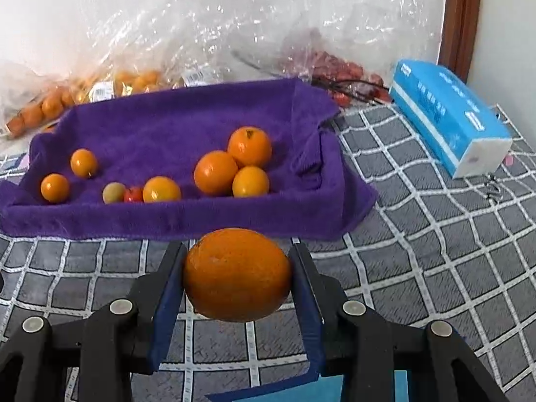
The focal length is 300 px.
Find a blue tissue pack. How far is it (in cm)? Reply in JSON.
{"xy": [461, 130], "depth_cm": 23.2}
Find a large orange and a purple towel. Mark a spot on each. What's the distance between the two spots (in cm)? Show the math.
Large orange: at (249, 147), depth ~ 27.7 cm
Purple towel: at (143, 136), depth ~ 36.8 cm
Gap across the image ~ 13.3 cm
Depth gap = 36.8 - 27.7 = 9.1 cm
Straight-line distance = sqrt(gap across the image**2 + depth gap**2) = sqrt(13.3**2 + 9.1**2) = 16.1 cm
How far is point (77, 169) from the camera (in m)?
0.30
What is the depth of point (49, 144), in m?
0.33
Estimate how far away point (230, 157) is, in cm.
26.9
